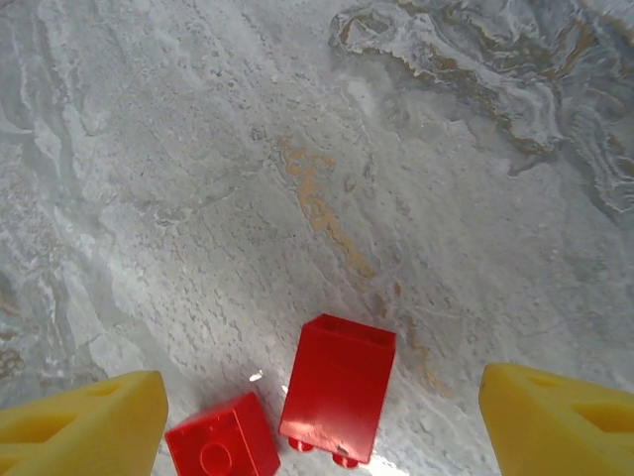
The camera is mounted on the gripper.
(1) distance camera pixel (73, 425)
(a) 141 millimetres
(b) 65 millimetres
Solution: b
(2) Find the distance between the smaller red brick near (220, 441) and the camera.
(a) 34 millimetres
(b) 69 millimetres
(c) 143 millimetres
Solution: c
(3) How far does the camera sit from the larger red brick near (337, 390)?
(a) 126 millimetres
(b) 67 millimetres
Solution: a
(4) What's the extra depth of pixel (176, 340) beyond pixel (511, 301)?
(a) 14 millimetres
(b) 7 millimetres
(c) 28 millimetres
(d) 55 millimetres
Solution: c
(5) What's the range from the camera to pixel (335, 71)?
(a) 101 millimetres
(b) 166 millimetres
Solution: b
(6) Let me know the depth of pixel (173, 174).
(a) 89 millimetres
(b) 735 millimetres
(c) 179 millimetres
(d) 363 millimetres
Solution: c
(7) Please verify whether the lens is less than 400 millimetres from pixel (260, 238).
(a) Yes
(b) No
Solution: a
